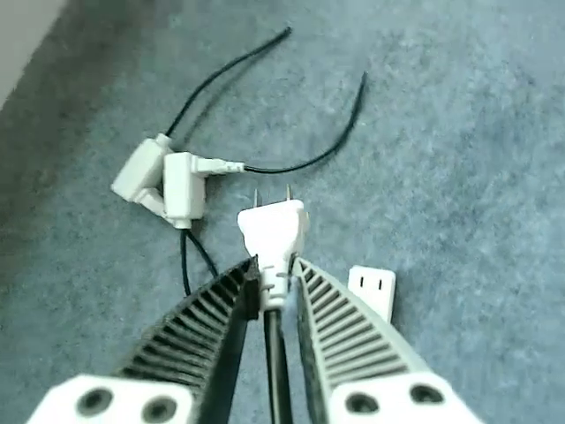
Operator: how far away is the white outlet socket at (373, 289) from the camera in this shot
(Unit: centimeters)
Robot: 26.0 cm
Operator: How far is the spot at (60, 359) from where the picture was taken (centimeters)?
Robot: 34.0 cm
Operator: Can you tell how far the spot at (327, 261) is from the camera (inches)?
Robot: 11.3 in
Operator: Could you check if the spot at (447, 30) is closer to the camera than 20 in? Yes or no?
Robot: yes
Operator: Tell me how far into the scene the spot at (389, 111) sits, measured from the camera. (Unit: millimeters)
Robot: 283 mm
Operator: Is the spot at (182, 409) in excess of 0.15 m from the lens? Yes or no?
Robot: no
